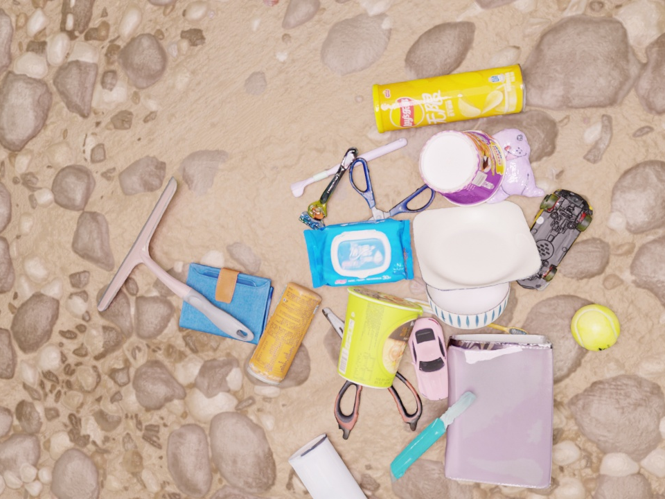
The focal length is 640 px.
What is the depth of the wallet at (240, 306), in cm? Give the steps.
Edge pixels: (182, 303), (266, 321)
True size across the line of sight ≈ 13.1 cm
Size in pixels = √((266 - 182)² + (321 - 303)²) = 86 px
Distance = focal length · true size / size in pixels = 640 · 13.1 / 86 = 97.5 cm
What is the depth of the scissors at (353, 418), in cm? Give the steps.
Edge pixels: (330, 308), (346, 440)
True size across the line of sight ≈ 19.8 cm
Size in pixels = √((346 - 330)² + (440 - 308)²) = 133 px
Distance = focal length · true size / size in pixels = 640 · 19.8 / 133 = 95.3 cm
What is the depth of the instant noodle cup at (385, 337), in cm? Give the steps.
Edge pixels: (387, 294), (362, 386)
True size across the line of sight ≈ 13.4 cm
Size in pixels = √((387 - 362)² + (386 - 294)²) = 95 px
Distance = focal length · true size / size in pixels = 640 · 13.4 / 95 = 90.3 cm
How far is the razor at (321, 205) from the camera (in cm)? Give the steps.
Edge pixels: (357, 149), (304, 224)
True size across the line of sight ≈ 13.6 cm
Size in pixels = √((357 - 304)² + (224 - 149)²) = 92 px
Distance = focal length · true size / size in pixels = 640 · 13.6 / 92 = 94.6 cm
